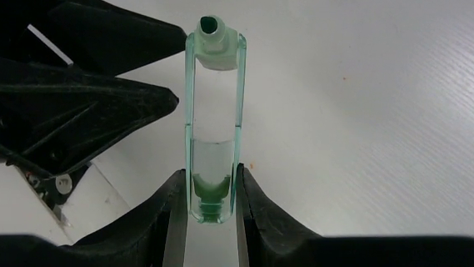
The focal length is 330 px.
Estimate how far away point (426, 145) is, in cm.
25.6
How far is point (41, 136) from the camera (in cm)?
16.4
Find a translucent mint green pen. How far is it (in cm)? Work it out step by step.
Position in the image: (216, 36)
Endpoints: (216, 17), (216, 223)
Apparent size = 223 - 17 = 206 px
Physical size: about 8.9 cm
Depth = focal length * physical size / apparent size = 330 * 8.9 / 206 = 14.3 cm
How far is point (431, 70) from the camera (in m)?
0.253
